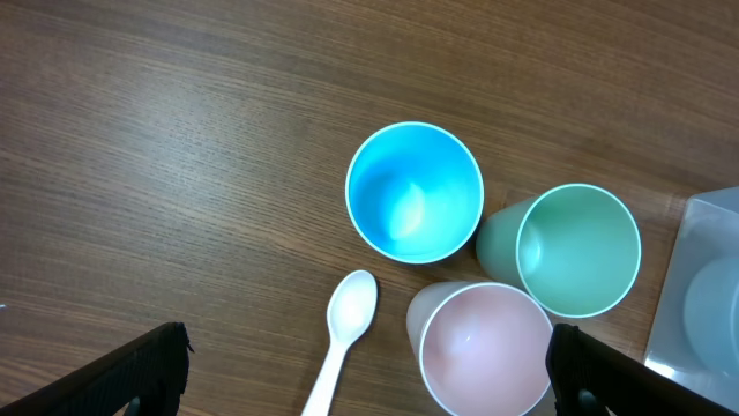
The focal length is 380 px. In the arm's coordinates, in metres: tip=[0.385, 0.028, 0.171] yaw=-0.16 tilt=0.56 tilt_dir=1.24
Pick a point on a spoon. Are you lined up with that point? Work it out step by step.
Spoon: at (352, 302)
Spot straight below the gripper: (343, 279)
Error right in the picture ≈ 0.007 m
Error up in the picture ≈ -0.016 m
Picture right, in the arm's axes = (cos(yaw), sin(yaw)) = (cos(-0.16), sin(-0.16)) = (0.987, -0.159)
Picture up, in the arm's axes = (-sin(yaw), cos(yaw)) = (0.159, 0.987)
Move = error right × picture right + error up × picture up = 0.007 × (0.987, -0.159) + (-0.016) × (0.159, 0.987) = (0.004, -0.017) m
Target = tip + move = (0.385, 0.028) + (0.004, -0.017) = (0.389, 0.011) m
Distance to move = √(0.004² + (-0.017)²) = 0.017 m
Lined up (within 0.02 m)? 0.017 < 0.02, so yes
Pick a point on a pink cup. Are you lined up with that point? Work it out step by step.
Pink cup: at (478, 324)
Spot straight below the gripper: (343, 279)
Error right in the picture ≈ 0.091 m
Error up in the picture ≈ -0.029 m
Picture right, in the arm's axes = (cos(yaw), sin(yaw)) = (cos(-0.16), sin(-0.16)) = (0.987, -0.159)
Picture up, in the arm's axes = (-sin(yaw), cos(yaw)) = (0.159, 0.987)
Move = error right × picture right + error up × picture up = 0.091 × (0.987, -0.159) + (-0.029) × (0.159, 0.987) = (0.085, -0.043) m
Target = tip + move = (0.385, 0.028) + (0.085, -0.043) = (0.470, -0.015) m
Distance to move = √(0.085² + (-0.043)²) = 0.095 m
Lined up (within 0.02 m)? 0.095 ≥ 0.02, so no
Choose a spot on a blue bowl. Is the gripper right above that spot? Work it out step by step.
Blue bowl: at (413, 178)
Spot straight below the gripper: (343, 279)
Error right in the picture ≈ 0.051 m
Error up in the picture ≈ 0.074 m
Picture right, in the arm's axes = (cos(yaw), sin(yaw)) = (cos(-0.16), sin(-0.16)) = (0.987, -0.159)
Picture up, in the arm's axes = (-sin(yaw), cos(yaw)) = (0.159, 0.987)
Move = error right × picture right + error up × picture up = 0.051 × (0.987, -0.159) + 0.074 × (0.159, 0.987) = (0.062, 0.065) m
Target = tip + move = (0.385, 0.028) + (0.062, 0.065) = (0.447, 0.093) m
Distance to move = √(0.062² + 0.065²) = 0.090 m
Lined up (within 0.02 m)? 0.090 ≥ 0.02, so no
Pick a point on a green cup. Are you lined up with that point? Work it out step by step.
Green cup: at (558, 243)
Spot straight below the gripper: (343, 279)
Error right in the picture ≈ 0.158 m
Error up in the picture ≈ 0.026 m
Picture right, in the arm's axes = (cos(yaw), sin(yaw)) = (cos(-0.16), sin(-0.16)) = (0.987, -0.159)
Picture up, in the arm's axes = (-sin(yaw), cos(yaw)) = (0.159, 0.987)
Move = error right × picture right + error up × picture up = 0.158 × (0.987, -0.159) + 0.026 × (0.159, 0.987) = (0.160, 0.001) m
Target = tip + move = (0.385, 0.028) + (0.160, 0.001) = (0.545, 0.029) m
Distance to move = √(0.160² + 0.001²) = 0.160 m
Lined up (within 0.02 m)? 0.160 ≥ 0.02, so no
